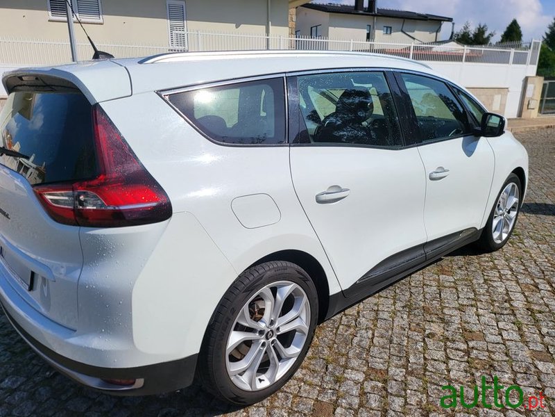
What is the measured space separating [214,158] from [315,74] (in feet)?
3.00

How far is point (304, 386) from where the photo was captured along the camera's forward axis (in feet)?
8.36

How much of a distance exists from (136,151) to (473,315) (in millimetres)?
2689

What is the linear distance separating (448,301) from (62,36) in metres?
16.8

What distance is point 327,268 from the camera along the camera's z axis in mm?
2518

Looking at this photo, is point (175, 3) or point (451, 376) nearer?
point (451, 376)

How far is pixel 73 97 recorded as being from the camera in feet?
6.41

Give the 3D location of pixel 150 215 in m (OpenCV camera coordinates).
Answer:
(-0.52, 0.03, 1.80)

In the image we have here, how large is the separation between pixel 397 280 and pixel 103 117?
90.6 inches

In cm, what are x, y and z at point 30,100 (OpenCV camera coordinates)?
(-127, -55, 228)

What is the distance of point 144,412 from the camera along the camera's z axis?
2381mm

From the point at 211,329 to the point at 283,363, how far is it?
64 centimetres

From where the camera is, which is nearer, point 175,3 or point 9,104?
point 9,104

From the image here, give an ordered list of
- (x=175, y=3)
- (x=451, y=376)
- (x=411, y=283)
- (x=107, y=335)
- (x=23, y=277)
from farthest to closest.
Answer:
(x=175, y=3), (x=411, y=283), (x=451, y=376), (x=23, y=277), (x=107, y=335)

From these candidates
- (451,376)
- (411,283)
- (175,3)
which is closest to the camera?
(451,376)

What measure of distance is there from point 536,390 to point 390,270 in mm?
1056

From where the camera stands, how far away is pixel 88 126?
73.5 inches

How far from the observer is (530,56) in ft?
63.8

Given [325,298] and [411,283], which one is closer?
[325,298]

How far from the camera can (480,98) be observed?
18.8 metres

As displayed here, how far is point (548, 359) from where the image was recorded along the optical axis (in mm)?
2756

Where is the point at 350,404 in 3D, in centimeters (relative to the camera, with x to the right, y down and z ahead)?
(40, 106, 240)

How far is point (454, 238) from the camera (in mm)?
3664
